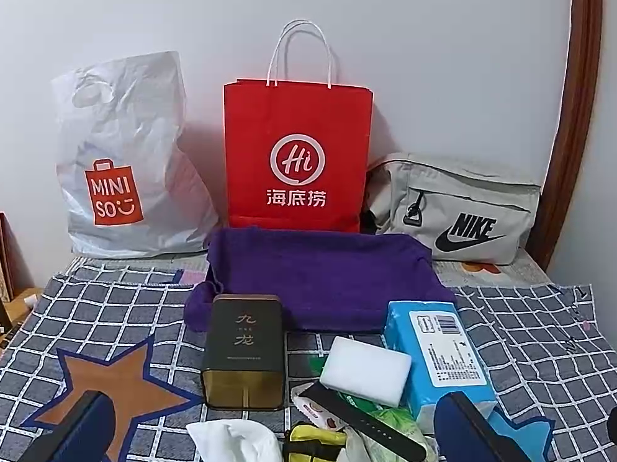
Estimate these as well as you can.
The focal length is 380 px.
Would it be a mistake to describe the orange star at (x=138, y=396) as being to the right of the white sponge block at (x=359, y=368) in this photo?
Answer:
yes
Which direction, left or right, would a camera pan that heads toward the orange star?
Answer:
left
Which one is the better candidate to cover up the other by being placed over it, the white sponge block at (x=359, y=368) or the white plastic bag at (x=135, y=195)?
Answer:
the white plastic bag
To drop the grey waist bag at (x=469, y=211) out of the shot soonest, which way should the camera pan, right or left?
Answer:
left
